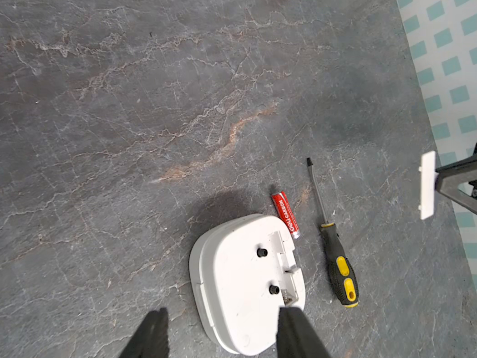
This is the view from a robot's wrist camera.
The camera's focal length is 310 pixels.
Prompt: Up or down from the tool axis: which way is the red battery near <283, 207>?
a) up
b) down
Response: b) down

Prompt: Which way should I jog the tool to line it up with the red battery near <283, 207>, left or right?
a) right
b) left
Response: a) right

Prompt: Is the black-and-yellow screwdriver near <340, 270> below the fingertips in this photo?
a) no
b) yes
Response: a) no

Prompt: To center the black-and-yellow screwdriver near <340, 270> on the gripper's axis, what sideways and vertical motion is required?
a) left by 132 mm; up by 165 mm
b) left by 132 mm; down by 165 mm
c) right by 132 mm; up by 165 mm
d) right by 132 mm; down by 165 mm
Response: d) right by 132 mm; down by 165 mm

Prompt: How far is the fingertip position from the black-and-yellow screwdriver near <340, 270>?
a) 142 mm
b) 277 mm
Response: b) 277 mm

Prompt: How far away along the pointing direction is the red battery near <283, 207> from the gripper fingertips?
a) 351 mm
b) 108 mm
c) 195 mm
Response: c) 195 mm

